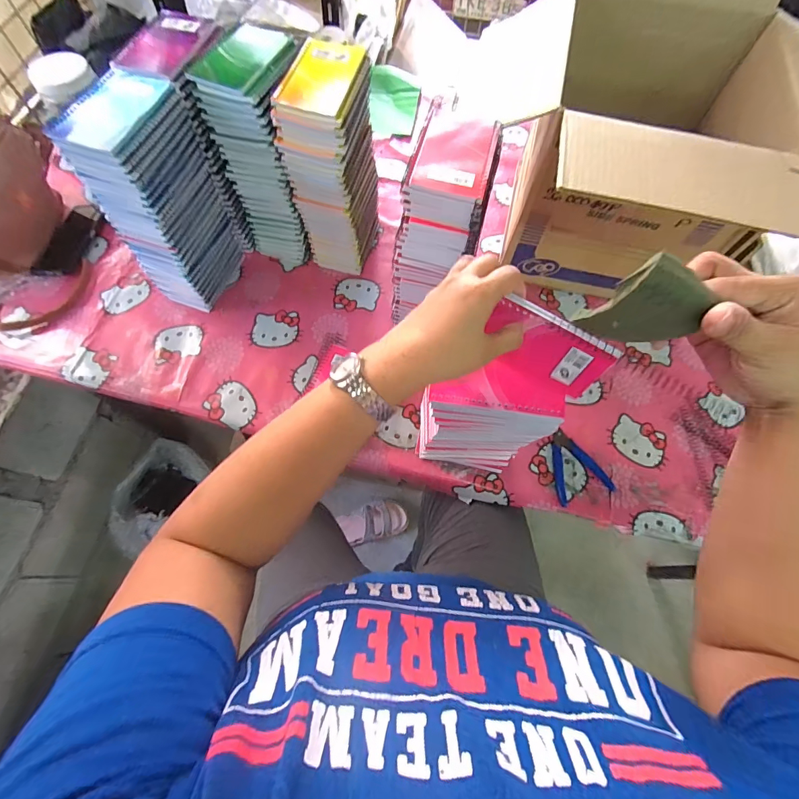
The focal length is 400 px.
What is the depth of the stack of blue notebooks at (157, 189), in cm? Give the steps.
Edges: (94, 82), (227, 288)
True size: about 36.4 cm
Size in the image = sqrt((227 - 94)^2 + (288 - 82)^2) = 245 px
Distance = focal length * true size / size in the image = 400 * 36.4 / 245 = 59.4 cm
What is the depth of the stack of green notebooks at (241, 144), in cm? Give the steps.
Edges: (249, 24), (263, 255)
True size: about 36.2 cm
Size in the image = sqrt((263 - 249)^2 + (255 - 24)^2) = 231 px
Distance = focal length * true size / size in the image = 400 * 36.2 / 231 = 62.7 cm
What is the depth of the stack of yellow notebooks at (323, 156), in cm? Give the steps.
Edges: (317, 39), (332, 270)
True size: about 36.5 cm
Size in the image = sqrt((332 - 317)^2 + (270 - 39)^2) = 231 px
Distance = focal length * true size / size in the image = 400 * 36.5 / 231 = 63.2 cm
